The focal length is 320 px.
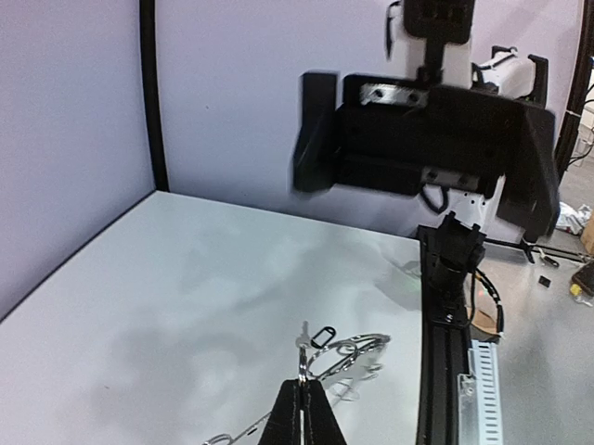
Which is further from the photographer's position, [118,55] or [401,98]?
[118,55]

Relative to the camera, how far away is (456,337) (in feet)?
1.459

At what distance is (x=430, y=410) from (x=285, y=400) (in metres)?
0.382

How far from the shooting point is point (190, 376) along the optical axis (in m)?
0.387

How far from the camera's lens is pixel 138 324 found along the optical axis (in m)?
0.457

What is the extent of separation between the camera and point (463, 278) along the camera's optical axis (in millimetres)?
490

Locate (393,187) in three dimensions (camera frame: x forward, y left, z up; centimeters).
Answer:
(17.6, -5.9, 2.1)

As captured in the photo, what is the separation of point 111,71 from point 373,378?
80.0 cm

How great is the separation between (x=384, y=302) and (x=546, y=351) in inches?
12.59

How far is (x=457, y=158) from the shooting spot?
0.162m

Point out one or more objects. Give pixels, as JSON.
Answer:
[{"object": "keyring", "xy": [357, 346]}]

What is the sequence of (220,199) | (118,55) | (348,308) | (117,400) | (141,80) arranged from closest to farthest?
(117,400)
(348,308)
(118,55)
(141,80)
(220,199)

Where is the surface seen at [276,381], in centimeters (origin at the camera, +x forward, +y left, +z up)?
(39.0, 1.8, -21.1)

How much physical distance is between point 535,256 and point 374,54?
0.611 metres

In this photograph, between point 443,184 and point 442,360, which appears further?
point 442,360

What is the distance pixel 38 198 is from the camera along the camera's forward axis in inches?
19.70

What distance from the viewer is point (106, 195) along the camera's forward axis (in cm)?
69.5

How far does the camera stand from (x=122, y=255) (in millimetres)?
602
